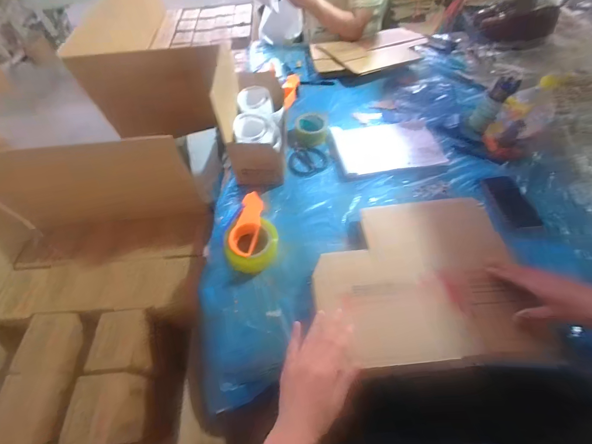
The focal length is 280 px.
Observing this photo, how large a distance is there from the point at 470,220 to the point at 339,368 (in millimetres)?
416

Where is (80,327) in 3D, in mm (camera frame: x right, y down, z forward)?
(-508, 250, 670)

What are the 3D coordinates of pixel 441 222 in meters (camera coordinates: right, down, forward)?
(0.300, 0.002, 0.586)

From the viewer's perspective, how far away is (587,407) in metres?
0.476

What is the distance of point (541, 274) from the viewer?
484 mm

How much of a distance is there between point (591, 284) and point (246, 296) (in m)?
0.743

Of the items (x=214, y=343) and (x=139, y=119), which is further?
(x=139, y=119)

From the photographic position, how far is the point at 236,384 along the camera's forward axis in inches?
21.30

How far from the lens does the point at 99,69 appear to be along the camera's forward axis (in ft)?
3.026

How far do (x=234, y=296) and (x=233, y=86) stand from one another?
0.529 metres

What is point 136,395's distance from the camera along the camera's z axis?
0.619 meters

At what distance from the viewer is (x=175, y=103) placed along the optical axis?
106.2 cm

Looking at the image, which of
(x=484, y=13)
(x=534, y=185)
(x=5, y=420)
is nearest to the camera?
(x=5, y=420)

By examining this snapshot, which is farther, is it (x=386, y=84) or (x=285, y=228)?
(x=386, y=84)

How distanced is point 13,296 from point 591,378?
123.0cm

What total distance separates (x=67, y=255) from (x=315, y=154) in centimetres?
75.2

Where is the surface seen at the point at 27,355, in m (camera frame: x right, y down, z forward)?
(-0.598, 0.298, 0.633)

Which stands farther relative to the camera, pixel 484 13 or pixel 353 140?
pixel 484 13

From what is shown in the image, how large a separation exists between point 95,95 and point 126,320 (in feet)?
2.542

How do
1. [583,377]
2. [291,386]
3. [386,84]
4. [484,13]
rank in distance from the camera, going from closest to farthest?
[291,386], [583,377], [386,84], [484,13]

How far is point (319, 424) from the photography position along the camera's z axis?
359 millimetres

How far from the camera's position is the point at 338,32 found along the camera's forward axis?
1.140 meters

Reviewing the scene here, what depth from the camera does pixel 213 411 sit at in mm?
552
